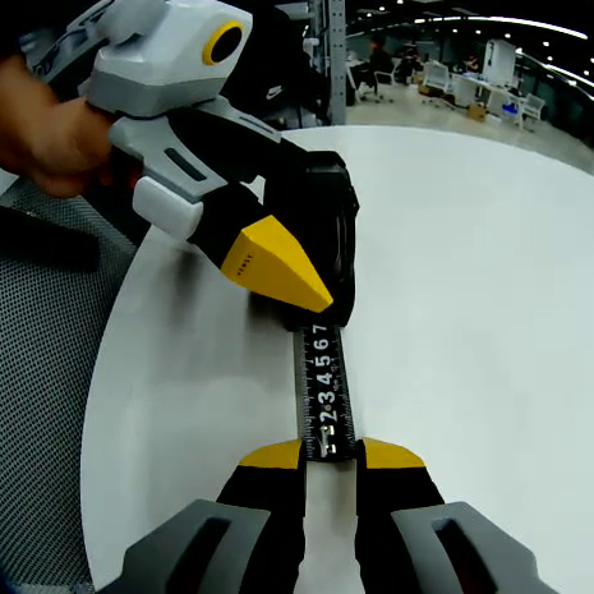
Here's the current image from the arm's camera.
Query: Depth reading at the tape measure seen at column 325, row 409, in cm?
Result: 11.5
Query: Any idea how wide the tape measure seen at column 325, row 409 is, in cm?
Result: 2.3
